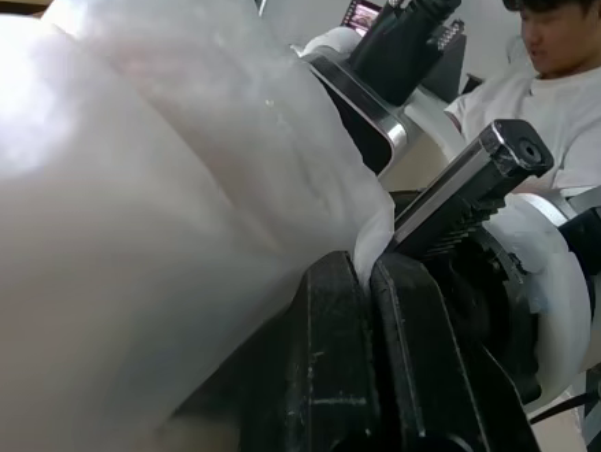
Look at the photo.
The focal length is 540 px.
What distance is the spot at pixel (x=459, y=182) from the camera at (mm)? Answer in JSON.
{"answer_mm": 110}
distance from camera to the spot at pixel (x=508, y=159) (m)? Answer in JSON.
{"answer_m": 0.100}
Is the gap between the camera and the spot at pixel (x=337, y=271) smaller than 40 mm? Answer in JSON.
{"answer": false}
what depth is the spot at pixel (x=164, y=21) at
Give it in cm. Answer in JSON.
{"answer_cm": 8.8}
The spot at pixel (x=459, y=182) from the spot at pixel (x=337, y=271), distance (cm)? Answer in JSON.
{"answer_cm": 4.2}
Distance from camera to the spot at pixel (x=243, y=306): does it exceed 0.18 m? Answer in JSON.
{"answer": false}
